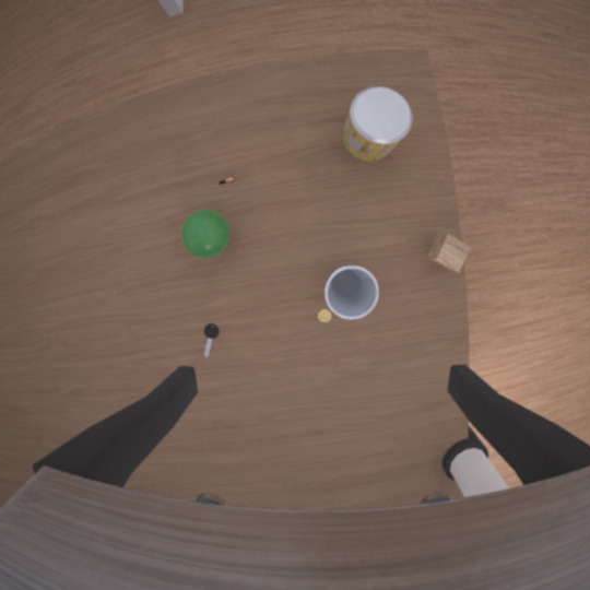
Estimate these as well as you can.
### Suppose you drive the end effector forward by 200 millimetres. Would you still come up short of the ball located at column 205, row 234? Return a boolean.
true

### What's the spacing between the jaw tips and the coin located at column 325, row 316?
38.5 centimetres

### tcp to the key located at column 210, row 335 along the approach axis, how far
37.1 centimetres

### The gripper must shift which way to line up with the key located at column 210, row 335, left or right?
left

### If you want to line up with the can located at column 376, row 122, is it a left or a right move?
right

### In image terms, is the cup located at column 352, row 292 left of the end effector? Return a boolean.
false

